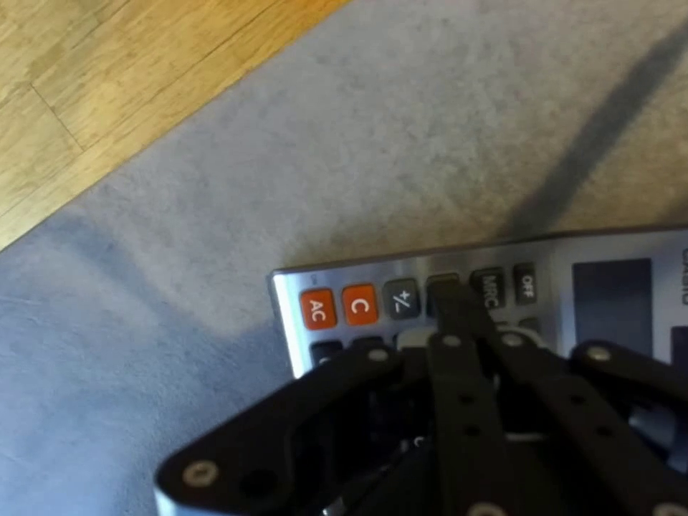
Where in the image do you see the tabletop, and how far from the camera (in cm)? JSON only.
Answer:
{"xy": [325, 171], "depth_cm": 17.5}

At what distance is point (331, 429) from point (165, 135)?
11.7 cm

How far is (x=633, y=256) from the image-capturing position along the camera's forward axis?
16.0cm

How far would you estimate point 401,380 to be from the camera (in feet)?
0.398

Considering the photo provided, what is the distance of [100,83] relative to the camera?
922 mm

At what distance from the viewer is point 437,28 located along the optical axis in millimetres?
161

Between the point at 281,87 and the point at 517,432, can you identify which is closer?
the point at 517,432

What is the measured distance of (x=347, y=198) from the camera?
0.580 feet

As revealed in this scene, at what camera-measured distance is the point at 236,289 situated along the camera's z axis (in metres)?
0.188

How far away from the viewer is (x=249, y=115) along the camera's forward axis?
0.171 metres

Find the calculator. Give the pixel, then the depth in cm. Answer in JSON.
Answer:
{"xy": [562, 298], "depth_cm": 16.9}

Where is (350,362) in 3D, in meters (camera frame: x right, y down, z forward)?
(0.001, 0.024, 0.118)

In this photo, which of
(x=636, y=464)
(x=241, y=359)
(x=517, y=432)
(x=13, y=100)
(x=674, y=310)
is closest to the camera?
(x=636, y=464)

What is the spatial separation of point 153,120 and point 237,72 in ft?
0.575

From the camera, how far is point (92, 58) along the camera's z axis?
2.990ft

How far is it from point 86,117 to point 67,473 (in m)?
0.870

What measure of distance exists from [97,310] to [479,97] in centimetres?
15.2

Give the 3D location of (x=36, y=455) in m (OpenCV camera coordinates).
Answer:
(-0.122, 0.078, 0.211)

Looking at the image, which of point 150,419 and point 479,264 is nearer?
point 479,264
